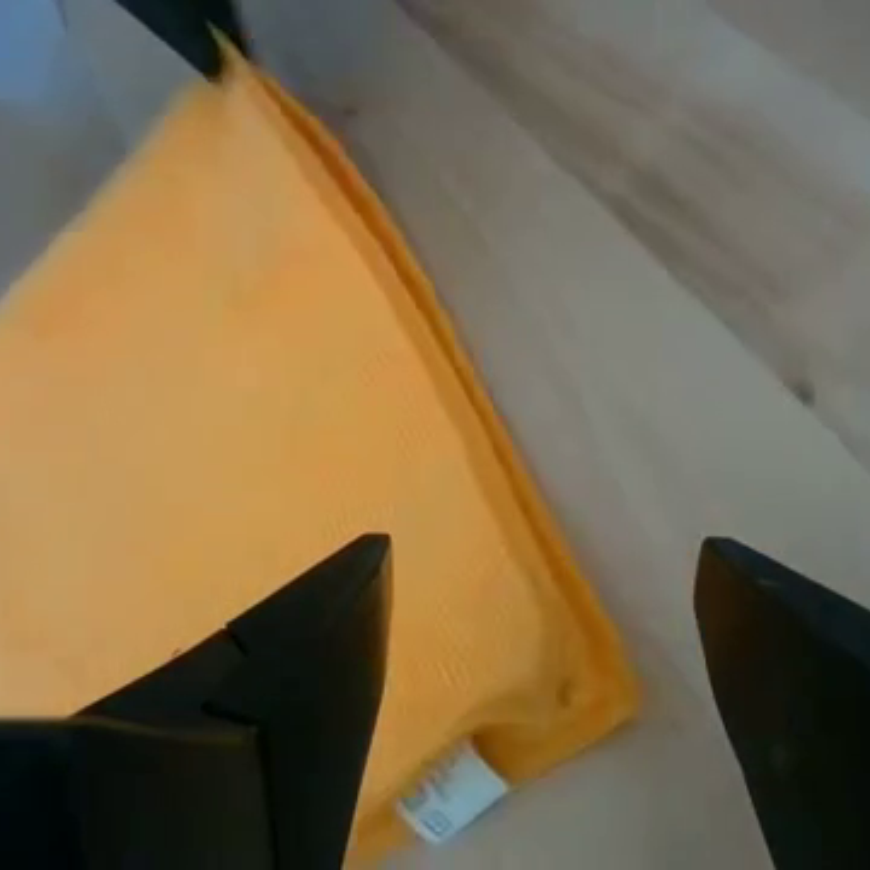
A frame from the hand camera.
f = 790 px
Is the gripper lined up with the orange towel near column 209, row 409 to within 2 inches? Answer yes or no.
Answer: no
